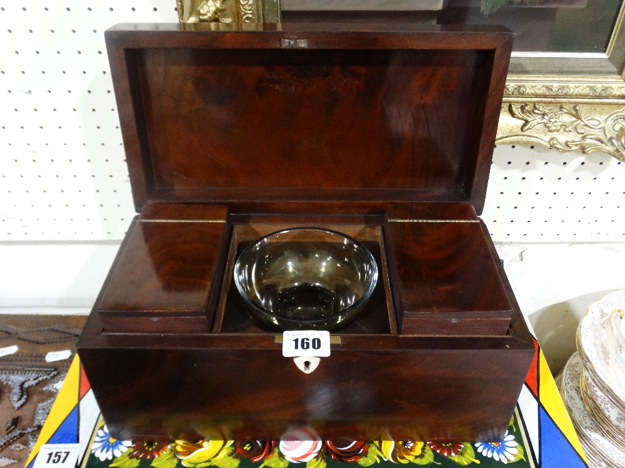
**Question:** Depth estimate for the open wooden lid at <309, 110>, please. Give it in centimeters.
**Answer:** 56.8 cm.

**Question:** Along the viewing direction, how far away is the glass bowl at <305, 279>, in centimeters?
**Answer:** 60.2 cm.

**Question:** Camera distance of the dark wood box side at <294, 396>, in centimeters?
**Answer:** 50.0 cm.

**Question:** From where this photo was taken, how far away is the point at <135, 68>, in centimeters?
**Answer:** 53.7 cm.

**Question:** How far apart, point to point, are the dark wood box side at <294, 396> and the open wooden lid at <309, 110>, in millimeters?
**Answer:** 232 mm.

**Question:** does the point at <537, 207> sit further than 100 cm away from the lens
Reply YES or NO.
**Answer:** NO.

